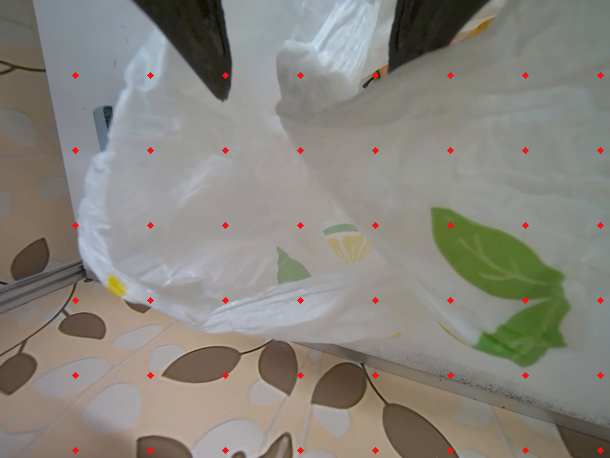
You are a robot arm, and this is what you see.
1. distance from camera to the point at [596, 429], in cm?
34.0cm
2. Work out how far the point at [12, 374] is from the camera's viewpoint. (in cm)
37.9cm
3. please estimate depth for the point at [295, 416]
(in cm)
35.0cm
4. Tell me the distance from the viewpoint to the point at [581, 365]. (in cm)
32.0cm
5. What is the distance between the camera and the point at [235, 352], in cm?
44.4cm
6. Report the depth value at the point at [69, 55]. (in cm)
44.6cm
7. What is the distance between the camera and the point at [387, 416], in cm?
35.7cm
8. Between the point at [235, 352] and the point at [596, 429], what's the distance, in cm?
52.8cm
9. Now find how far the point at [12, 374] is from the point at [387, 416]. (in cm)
54.6cm
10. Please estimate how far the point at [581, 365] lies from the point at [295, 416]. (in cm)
37.4cm
